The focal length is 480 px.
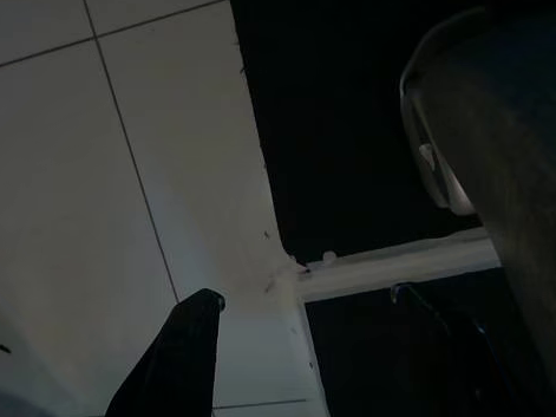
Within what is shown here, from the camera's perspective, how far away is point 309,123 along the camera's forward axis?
624mm

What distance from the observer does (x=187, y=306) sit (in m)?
0.10

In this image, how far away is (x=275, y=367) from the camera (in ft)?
2.61

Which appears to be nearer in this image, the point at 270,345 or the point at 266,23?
the point at 266,23

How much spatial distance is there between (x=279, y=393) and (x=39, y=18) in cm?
68.0

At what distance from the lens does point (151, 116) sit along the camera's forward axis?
67.8 centimetres

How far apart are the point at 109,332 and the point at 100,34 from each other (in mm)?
479

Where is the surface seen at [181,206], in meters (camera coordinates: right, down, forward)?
(-0.145, -0.003, 0.718)

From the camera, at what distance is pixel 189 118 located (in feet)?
2.20

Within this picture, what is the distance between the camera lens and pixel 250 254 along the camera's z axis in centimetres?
72.9

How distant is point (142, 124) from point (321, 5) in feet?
0.96

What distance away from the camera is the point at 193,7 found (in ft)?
2.04

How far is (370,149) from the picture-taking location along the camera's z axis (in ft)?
2.04

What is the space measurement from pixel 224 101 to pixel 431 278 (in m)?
0.38

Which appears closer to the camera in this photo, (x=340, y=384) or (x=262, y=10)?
(x=262, y=10)

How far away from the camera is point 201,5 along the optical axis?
0.62 m

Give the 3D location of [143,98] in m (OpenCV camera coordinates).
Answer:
(-0.188, -0.153, 0.671)

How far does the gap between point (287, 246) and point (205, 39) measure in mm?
303

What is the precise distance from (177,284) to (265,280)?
0.469 ft

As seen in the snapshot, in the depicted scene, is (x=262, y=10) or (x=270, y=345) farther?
(x=270, y=345)

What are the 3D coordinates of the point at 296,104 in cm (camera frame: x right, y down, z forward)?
(2.4, -13.2, 62.1)
